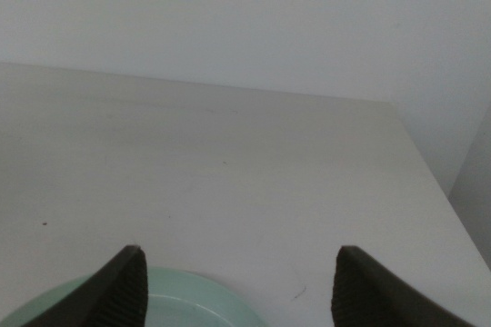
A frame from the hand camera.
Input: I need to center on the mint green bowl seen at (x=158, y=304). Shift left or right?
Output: left
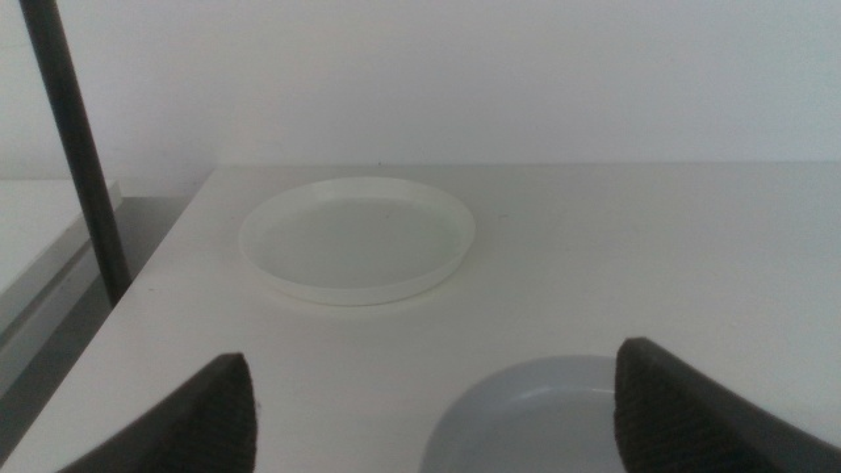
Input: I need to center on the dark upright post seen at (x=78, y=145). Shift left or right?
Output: left
